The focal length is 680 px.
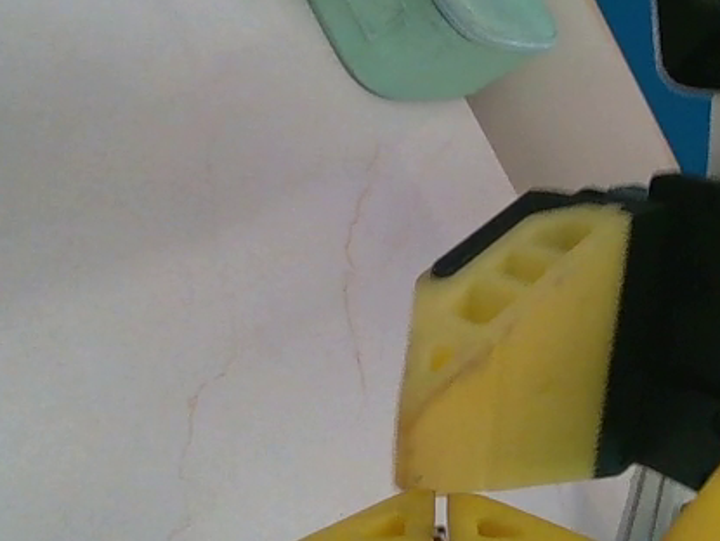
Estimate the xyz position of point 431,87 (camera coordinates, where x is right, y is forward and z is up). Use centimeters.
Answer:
(5.4, 50.8, 13.7)

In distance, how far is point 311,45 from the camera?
1.477 feet

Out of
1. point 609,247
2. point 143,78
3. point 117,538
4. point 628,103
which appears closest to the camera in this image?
point 609,247

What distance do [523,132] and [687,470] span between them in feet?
1.774

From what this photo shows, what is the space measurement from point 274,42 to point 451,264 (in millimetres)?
330

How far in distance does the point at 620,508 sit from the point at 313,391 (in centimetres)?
33.0

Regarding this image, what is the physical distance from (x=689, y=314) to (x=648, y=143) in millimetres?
513

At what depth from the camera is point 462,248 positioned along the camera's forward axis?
0.133m

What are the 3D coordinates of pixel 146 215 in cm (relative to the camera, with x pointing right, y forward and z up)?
(-8.9, 29.8, 2.3)

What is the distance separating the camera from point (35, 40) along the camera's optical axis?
0.292 m

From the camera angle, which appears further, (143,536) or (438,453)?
(143,536)

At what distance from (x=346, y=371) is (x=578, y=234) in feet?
0.771

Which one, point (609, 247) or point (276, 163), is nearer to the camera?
point (609, 247)

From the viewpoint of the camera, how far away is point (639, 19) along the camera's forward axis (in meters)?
0.576

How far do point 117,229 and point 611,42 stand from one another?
483 mm

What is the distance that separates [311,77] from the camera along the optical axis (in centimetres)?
43.5

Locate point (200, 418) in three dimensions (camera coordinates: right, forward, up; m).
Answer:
(-0.062, 0.277, -0.059)

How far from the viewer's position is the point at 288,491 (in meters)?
0.295

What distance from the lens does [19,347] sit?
0.781ft

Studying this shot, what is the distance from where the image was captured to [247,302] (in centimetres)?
32.0

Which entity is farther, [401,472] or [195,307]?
[195,307]

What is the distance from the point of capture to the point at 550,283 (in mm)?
116

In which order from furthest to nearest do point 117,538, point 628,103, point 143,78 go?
point 628,103 > point 143,78 > point 117,538
